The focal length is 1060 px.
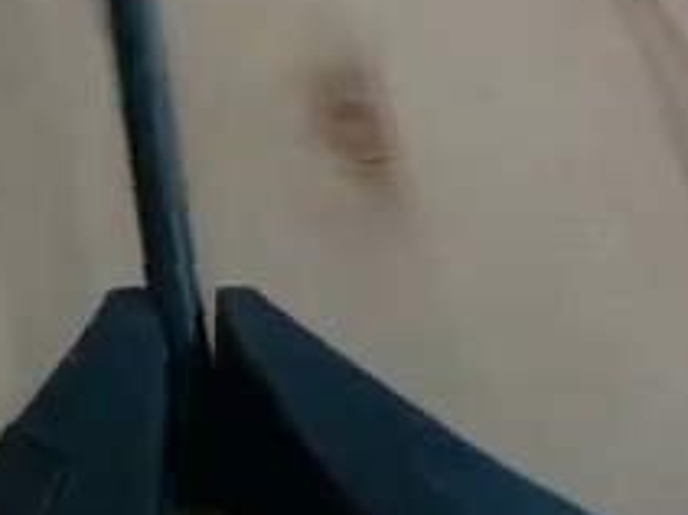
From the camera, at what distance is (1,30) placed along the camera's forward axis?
0.127m

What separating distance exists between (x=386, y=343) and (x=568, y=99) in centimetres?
3.9

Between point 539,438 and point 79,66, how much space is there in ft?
0.218

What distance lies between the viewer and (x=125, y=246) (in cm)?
11.7

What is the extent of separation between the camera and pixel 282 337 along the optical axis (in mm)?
94

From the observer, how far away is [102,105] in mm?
124

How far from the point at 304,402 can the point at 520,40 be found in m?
0.070

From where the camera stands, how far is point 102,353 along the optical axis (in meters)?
0.087

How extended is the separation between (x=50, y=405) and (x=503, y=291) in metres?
0.059

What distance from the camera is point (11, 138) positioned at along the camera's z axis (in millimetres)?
121

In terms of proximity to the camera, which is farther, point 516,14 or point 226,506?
point 516,14

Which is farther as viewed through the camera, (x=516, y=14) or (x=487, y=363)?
(x=516, y=14)

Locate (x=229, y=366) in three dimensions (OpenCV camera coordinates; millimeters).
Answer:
(-10, 9, 93)

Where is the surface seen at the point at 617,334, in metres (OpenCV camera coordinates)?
(0.027, 0.008, 0.121)

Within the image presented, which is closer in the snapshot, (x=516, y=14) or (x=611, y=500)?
(x=611, y=500)

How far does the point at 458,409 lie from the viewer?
0.376 ft

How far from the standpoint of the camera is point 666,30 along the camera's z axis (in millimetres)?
138

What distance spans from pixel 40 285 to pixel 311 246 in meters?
0.030

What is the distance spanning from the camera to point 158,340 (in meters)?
0.091

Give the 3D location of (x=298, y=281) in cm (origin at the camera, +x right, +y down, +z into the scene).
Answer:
(-0.5, 0.3, 11.8)

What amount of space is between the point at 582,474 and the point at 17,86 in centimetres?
7.5
